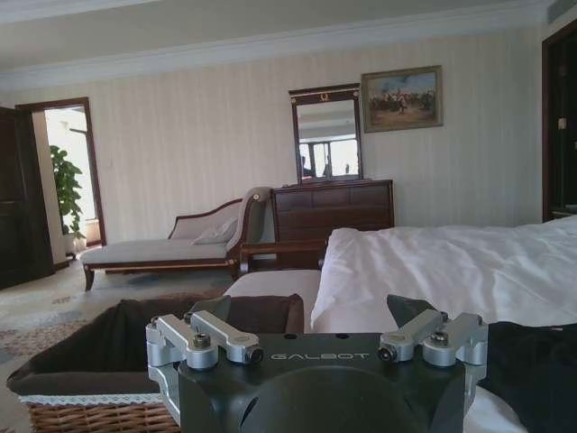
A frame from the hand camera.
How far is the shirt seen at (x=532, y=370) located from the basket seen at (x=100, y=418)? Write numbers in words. fifty-five centimetres
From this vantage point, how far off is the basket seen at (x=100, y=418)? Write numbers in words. forty-eight centimetres
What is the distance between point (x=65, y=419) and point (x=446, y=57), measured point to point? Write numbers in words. four hundred seven centimetres
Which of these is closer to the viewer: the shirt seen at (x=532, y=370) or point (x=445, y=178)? the shirt seen at (x=532, y=370)
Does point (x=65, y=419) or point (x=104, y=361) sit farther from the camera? point (x=104, y=361)
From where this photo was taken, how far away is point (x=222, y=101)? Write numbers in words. three hundred eighty-two centimetres
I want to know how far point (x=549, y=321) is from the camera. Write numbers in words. sixty-three centimetres
